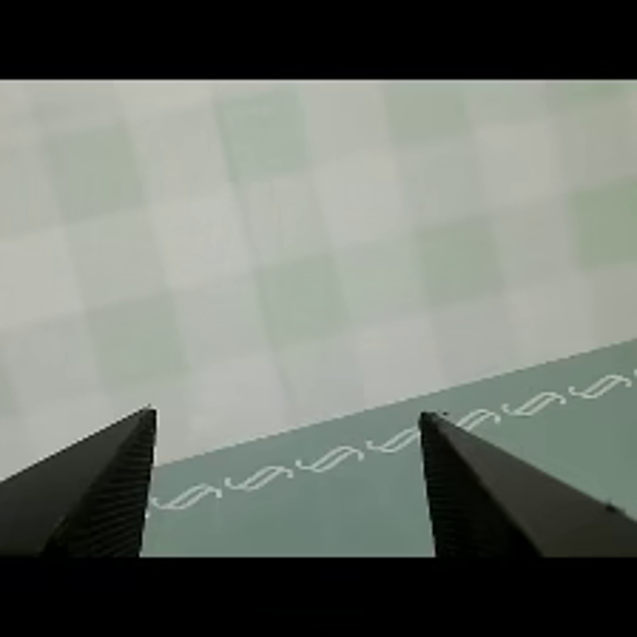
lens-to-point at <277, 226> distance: 0.312 m.
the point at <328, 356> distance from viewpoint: 0.319 m.
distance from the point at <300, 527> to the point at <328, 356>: 0.082 m.
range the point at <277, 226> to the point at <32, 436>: 0.146 m.
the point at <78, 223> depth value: 0.303 m.
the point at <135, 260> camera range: 0.307 m.
